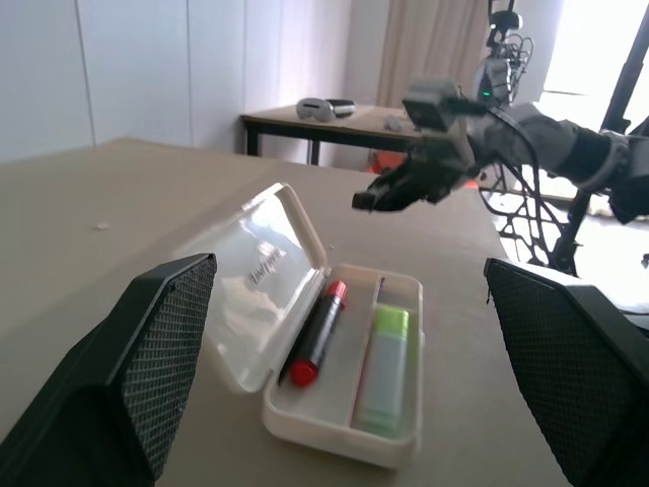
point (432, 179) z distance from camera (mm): 384
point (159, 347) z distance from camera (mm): 70
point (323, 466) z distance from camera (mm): 202
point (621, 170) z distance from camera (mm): 401
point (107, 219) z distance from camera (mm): 475
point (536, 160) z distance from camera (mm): 385
